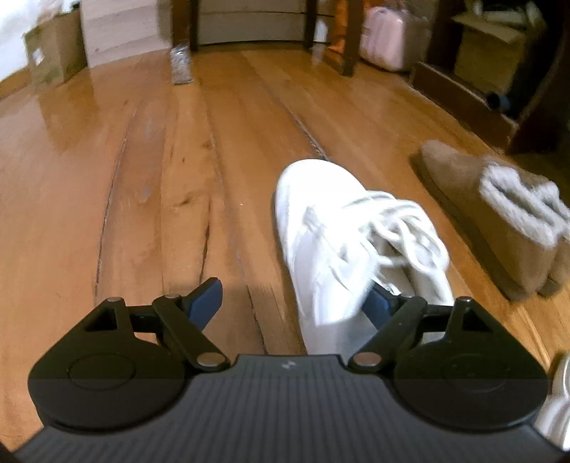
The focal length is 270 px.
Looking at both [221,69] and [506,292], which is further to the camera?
[221,69]

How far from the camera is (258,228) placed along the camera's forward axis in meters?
0.26

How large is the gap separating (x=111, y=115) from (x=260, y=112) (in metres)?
0.30

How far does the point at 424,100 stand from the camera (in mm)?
595

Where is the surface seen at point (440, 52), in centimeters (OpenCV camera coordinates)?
(43.5, -48.9, 55.2)

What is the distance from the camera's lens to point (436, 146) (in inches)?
12.34

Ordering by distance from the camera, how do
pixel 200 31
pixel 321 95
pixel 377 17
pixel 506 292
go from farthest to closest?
pixel 200 31 > pixel 377 17 > pixel 321 95 > pixel 506 292

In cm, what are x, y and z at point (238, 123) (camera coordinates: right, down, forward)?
(-7.9, -15.6, 38.9)

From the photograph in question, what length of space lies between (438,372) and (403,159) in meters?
0.37

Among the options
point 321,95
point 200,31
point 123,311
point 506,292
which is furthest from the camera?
point 200,31

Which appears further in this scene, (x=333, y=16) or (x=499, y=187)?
(x=333, y=16)

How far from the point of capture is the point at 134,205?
0.26 m

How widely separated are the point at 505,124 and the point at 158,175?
2.101 feet

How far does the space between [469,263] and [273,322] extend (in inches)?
8.71

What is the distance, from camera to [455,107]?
0.51 metres

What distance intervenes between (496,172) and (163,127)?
46.1cm

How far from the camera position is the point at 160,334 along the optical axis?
0.09 metres

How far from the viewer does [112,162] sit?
30.7 centimetres

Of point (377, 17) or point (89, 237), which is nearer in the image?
point (89, 237)

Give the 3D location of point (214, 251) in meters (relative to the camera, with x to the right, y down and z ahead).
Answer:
(-0.067, 0.025, 0.232)

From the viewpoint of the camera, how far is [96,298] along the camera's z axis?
183 millimetres

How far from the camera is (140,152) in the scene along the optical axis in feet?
1.06

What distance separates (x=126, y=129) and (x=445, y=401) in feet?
1.61
